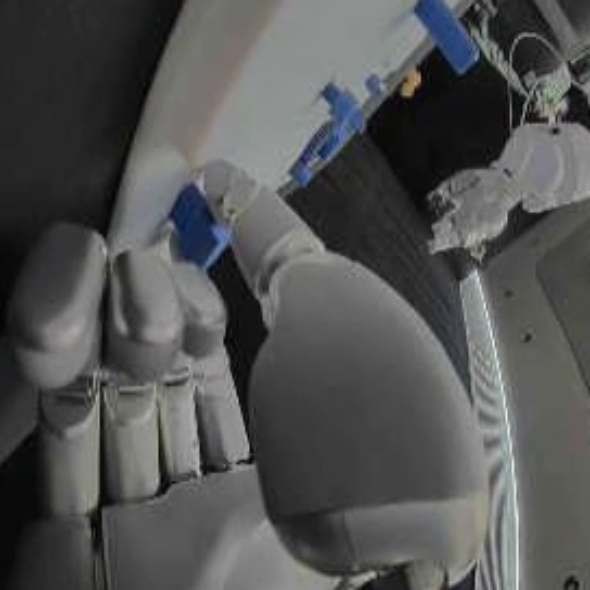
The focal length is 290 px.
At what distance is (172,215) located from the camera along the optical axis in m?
0.122

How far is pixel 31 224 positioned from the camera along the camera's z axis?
5.6 cm

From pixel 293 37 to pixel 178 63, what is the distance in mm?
30

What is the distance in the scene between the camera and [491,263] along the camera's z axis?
2735mm

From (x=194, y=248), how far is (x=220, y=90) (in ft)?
0.221

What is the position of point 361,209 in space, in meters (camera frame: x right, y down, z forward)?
(0.431, -0.438, 1.842)

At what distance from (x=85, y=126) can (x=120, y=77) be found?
13mm

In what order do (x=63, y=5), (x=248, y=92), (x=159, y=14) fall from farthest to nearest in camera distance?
(x=248, y=92) → (x=159, y=14) → (x=63, y=5)

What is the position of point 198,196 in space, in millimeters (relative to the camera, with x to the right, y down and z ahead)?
(-40, -34, 116)

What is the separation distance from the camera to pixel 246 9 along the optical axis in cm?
5.1

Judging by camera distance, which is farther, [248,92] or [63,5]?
[248,92]

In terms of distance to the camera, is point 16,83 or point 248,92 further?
point 248,92

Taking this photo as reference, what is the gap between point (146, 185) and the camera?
0.090 m

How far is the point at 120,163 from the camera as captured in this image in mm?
78

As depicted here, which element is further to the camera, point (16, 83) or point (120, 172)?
point (120, 172)

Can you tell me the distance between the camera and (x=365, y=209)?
1895 millimetres

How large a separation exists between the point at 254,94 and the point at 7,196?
0.068m

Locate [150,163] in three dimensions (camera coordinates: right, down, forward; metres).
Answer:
(-0.045, -0.034, 0.082)

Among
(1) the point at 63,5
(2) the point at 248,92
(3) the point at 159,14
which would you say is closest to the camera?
(1) the point at 63,5

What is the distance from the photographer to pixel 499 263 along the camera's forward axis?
265.5cm

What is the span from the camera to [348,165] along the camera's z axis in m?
1.947

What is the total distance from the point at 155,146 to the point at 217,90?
28 mm

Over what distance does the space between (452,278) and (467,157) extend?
1.068 meters
